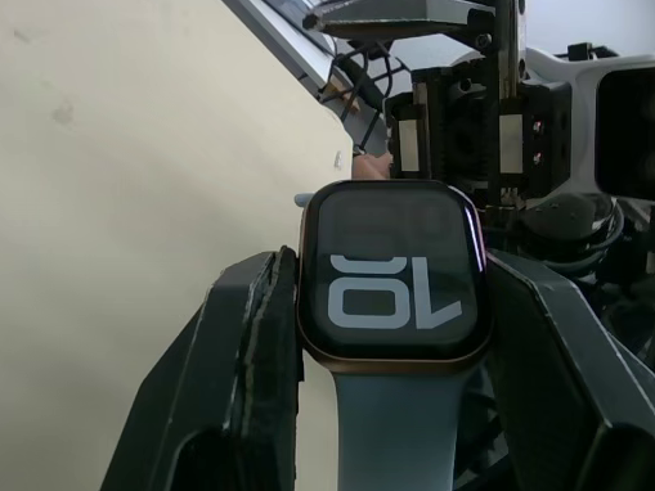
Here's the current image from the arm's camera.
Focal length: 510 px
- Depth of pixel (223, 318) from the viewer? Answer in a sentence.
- The z-distance from the camera to pixel (223, 318) is 72 mm.
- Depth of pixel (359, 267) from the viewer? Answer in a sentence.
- The z-distance from the camera to pixel (359, 267) is 93 mm.
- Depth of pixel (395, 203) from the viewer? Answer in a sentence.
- The z-distance from the camera to pixel (395, 203) is 103 mm.
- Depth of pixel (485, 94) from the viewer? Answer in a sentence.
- The z-distance from the camera to pixel (485, 94) is 154 mm.
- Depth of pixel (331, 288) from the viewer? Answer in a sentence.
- The z-distance from the camera to pixel (331, 288) is 90 mm.
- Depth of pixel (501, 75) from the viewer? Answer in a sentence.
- The z-distance from the camera to pixel (501, 75) is 147 mm.
